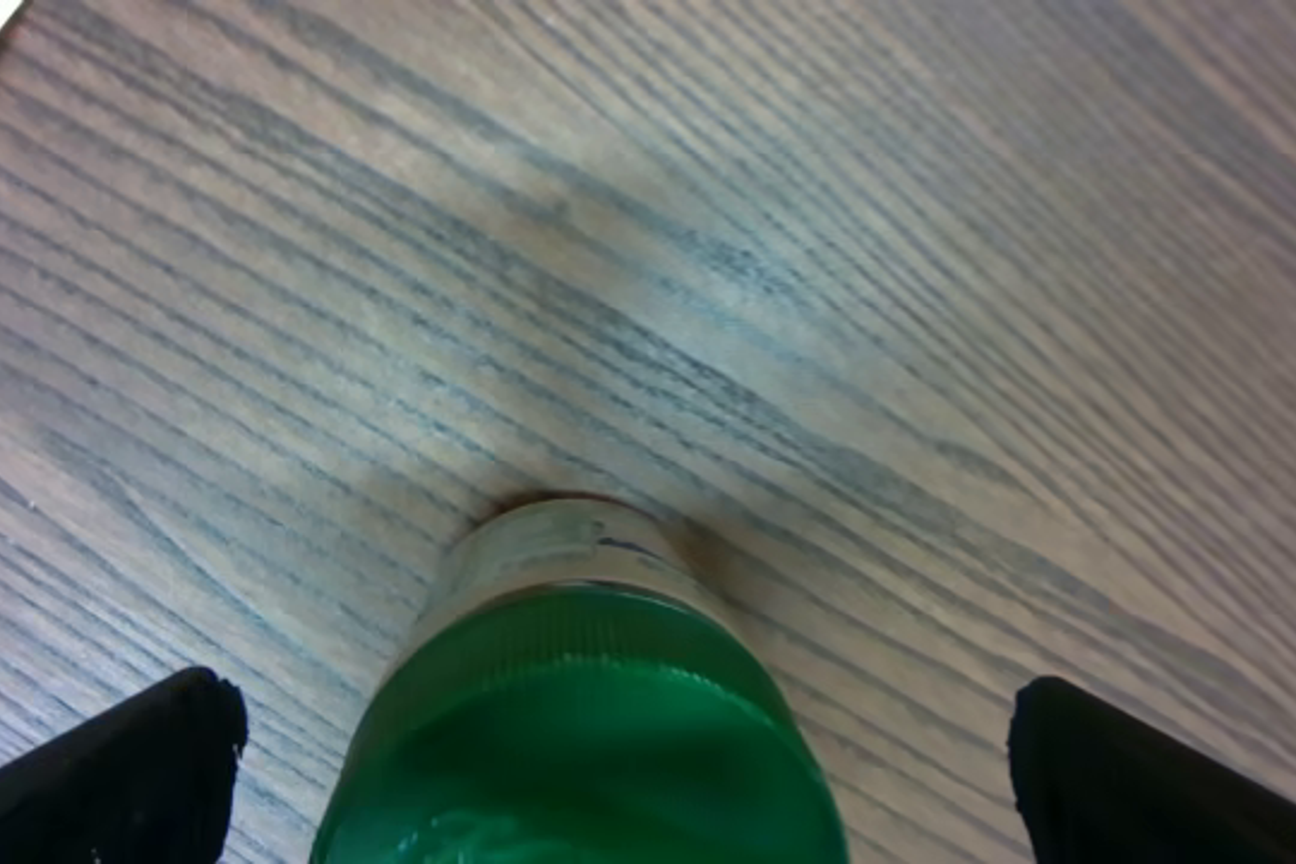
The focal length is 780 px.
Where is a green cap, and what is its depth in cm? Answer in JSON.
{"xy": [577, 735], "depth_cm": 8.1}
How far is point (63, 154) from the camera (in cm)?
15.1
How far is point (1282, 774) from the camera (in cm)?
19.8
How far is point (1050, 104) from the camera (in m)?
0.172
